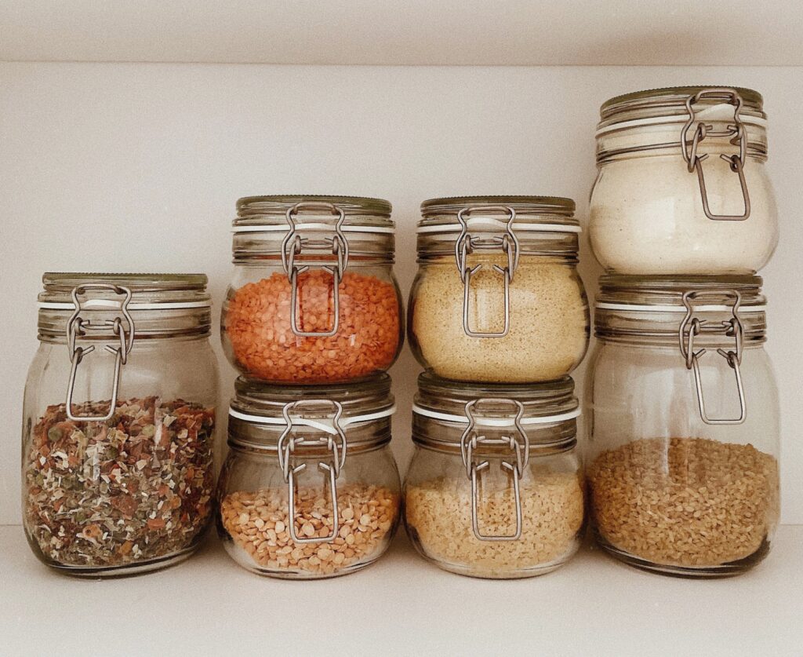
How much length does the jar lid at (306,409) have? 9.5 centimeters
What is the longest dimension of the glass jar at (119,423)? 17.0 centimeters
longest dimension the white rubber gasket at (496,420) 9.5 centimeters
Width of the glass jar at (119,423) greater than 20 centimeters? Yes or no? no
